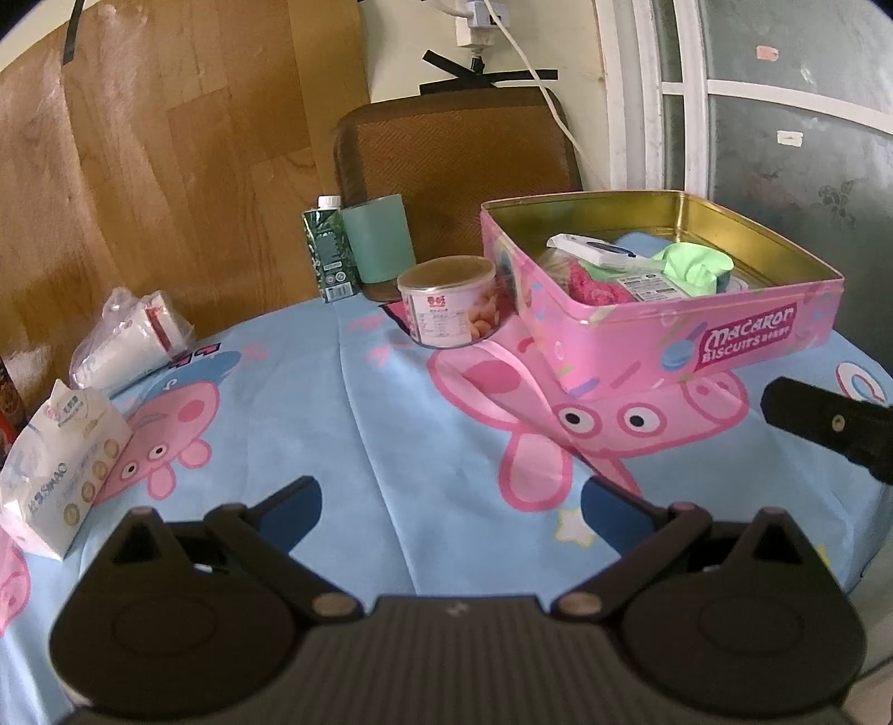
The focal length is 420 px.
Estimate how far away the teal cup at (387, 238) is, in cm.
51.8
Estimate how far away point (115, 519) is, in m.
0.21
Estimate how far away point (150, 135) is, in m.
0.34
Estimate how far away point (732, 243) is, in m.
0.41
